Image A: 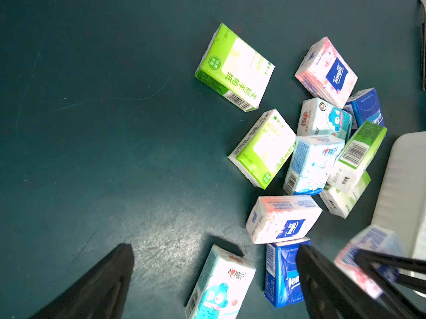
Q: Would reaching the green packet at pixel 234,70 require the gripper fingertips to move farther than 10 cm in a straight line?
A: yes
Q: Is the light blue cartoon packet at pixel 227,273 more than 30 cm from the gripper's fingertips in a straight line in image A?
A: no
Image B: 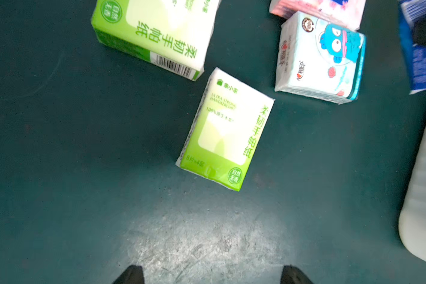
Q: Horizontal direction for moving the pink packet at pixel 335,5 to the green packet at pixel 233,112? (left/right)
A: left
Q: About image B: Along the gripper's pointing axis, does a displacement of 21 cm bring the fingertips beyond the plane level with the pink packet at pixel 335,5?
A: yes
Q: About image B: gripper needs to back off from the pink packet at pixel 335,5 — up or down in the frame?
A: down
